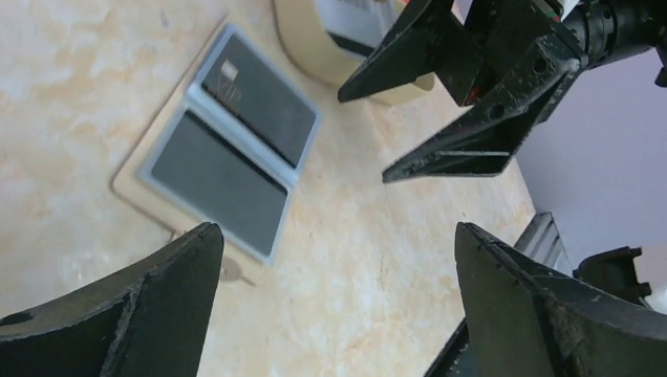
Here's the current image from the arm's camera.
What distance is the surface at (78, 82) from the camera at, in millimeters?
Roughly 222 millimeters.

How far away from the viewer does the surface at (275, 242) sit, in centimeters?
I'd estimate 28.1 centimeters.

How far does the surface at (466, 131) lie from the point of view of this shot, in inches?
Approximately 10.0 inches.

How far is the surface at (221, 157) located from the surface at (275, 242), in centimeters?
6.1 centimeters

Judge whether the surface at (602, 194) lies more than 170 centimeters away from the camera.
No.

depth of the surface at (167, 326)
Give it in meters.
Around 0.102 meters.

